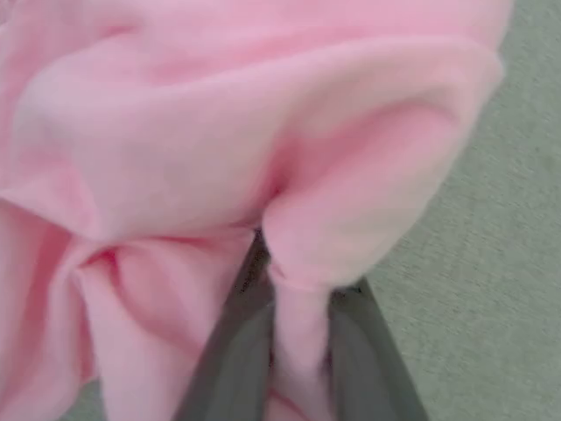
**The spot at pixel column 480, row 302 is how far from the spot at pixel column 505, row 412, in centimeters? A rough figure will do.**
6

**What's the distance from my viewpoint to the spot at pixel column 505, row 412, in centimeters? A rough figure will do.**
22

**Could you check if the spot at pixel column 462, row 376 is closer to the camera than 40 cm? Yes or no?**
yes

